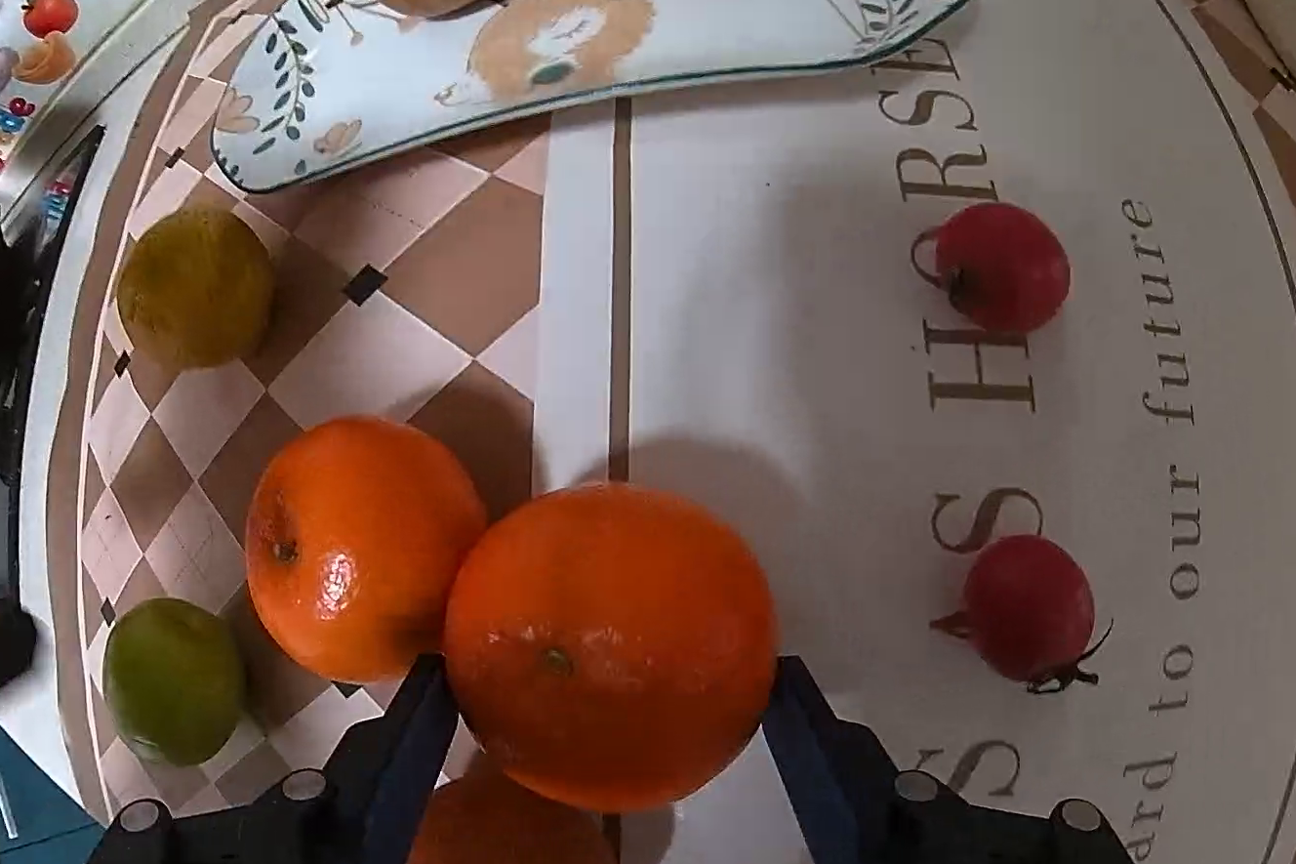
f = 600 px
| the large orange at <609, 625> span across | 0.058 meters |
| the large orange at <609, 625> camera distance | 0.091 meters |
| the floral plate depth from viewpoint | 0.176 meters |
